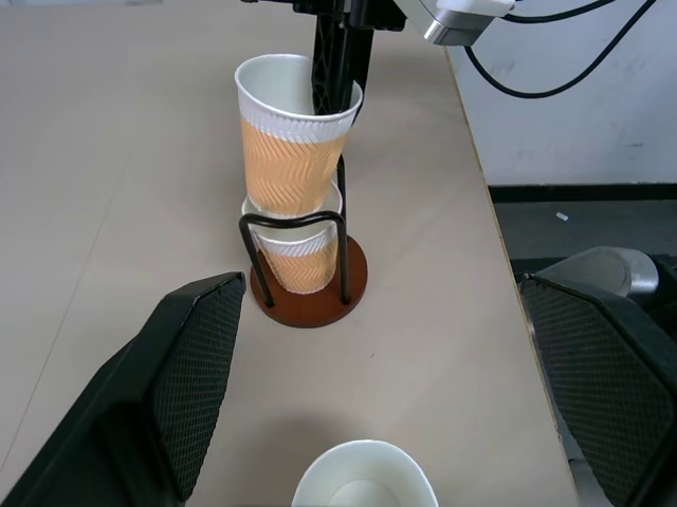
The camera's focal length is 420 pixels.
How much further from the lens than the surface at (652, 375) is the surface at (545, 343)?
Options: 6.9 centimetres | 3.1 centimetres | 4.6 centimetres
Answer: 3.1 centimetres
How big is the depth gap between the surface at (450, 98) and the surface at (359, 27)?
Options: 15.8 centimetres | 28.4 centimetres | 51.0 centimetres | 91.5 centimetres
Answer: 28.4 centimetres
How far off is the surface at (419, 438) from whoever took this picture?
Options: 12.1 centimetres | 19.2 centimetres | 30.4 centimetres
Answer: 30.4 centimetres
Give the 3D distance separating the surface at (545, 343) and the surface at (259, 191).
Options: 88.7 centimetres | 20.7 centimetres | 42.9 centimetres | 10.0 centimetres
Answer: 20.7 centimetres
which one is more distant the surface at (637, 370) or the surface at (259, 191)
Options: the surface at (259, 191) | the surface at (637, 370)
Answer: the surface at (259, 191)
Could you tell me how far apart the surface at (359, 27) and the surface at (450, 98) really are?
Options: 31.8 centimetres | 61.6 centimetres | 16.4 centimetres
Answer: 31.8 centimetres
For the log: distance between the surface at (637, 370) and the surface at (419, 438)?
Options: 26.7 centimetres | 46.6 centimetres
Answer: 26.7 centimetres
